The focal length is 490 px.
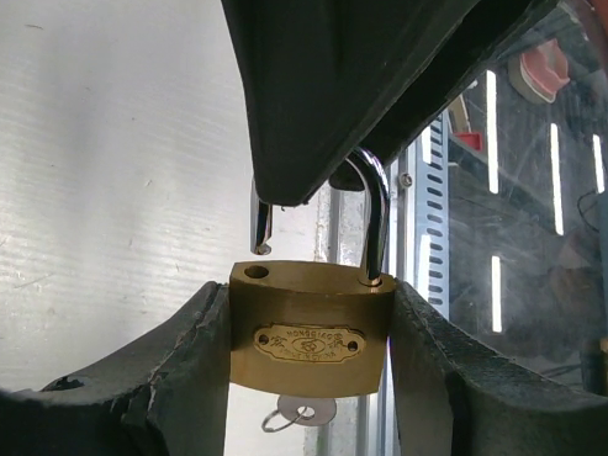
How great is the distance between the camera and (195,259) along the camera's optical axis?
0.823 ft

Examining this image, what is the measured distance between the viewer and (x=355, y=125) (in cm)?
9.8

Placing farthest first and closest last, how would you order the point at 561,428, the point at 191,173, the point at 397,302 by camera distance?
the point at 191,173 → the point at 397,302 → the point at 561,428

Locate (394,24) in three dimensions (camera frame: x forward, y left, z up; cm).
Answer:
(8.1, -1.5, 3.4)

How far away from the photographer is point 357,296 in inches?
5.19

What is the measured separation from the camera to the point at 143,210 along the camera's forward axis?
9.43 inches

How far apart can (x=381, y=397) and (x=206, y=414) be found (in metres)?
0.236

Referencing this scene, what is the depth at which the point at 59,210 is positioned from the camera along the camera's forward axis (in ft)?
0.713

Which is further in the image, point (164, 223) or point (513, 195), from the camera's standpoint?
point (513, 195)

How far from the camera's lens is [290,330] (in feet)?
0.445

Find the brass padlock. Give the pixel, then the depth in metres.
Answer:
[308,342], 0.137 metres

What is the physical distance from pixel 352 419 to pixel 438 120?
0.243 meters

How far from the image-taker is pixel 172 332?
4.01 inches

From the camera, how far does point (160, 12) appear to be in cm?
26.4

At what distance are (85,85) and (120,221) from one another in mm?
67

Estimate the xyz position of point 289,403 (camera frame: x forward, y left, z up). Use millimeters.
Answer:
(160, 5, -59)

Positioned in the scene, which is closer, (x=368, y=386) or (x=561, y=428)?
(x=561, y=428)

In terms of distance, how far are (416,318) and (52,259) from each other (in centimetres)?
17.1

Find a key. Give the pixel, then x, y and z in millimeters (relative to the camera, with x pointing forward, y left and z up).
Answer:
[300, 413], at (166, 1, -64)
